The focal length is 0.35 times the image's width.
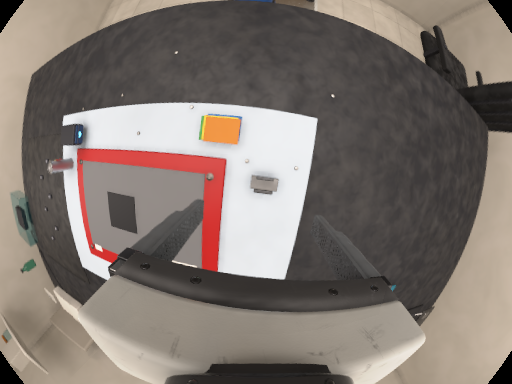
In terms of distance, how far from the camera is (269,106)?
337 mm

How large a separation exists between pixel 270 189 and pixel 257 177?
36mm

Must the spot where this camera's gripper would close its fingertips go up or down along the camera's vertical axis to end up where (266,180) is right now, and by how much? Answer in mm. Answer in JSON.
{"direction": "up", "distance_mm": 52}

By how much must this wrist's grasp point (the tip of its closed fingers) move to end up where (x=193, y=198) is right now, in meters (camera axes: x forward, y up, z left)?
(0.159, 0.016, 0.134)

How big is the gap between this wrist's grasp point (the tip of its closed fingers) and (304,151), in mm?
205

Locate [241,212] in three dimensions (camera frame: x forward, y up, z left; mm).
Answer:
(382, -43, 31)

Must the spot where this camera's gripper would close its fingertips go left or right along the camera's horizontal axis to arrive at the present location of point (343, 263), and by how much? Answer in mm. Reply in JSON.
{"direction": "right", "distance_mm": 64}

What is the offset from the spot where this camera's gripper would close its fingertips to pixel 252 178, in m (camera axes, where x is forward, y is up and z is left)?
(0.148, 0.056, 0.010)

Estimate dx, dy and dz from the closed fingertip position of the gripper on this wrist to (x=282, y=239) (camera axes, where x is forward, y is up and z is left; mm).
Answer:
(190, -77, -56)

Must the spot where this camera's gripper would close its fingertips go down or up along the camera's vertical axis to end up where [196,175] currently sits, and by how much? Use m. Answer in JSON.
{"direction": "up", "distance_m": 0.063}

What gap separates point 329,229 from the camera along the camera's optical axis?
0.17 metres

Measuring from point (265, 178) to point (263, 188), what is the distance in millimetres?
22

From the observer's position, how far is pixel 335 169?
1.197ft

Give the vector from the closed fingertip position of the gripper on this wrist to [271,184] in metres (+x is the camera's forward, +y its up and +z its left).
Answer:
(0.150, 0.044, -0.027)

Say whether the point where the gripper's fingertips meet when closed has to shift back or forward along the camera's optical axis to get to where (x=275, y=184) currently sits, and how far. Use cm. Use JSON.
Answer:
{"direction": "forward", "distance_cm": 15.0}

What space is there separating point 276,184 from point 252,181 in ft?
0.16

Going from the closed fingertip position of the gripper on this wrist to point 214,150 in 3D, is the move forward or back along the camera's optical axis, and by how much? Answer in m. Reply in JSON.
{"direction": "forward", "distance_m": 0.146}

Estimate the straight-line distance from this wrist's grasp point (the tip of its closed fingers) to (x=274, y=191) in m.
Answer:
0.16

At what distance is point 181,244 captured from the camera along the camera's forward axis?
14.0cm

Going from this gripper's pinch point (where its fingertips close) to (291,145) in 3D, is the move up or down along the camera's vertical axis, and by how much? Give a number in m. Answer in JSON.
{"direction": "up", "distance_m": 0.122}
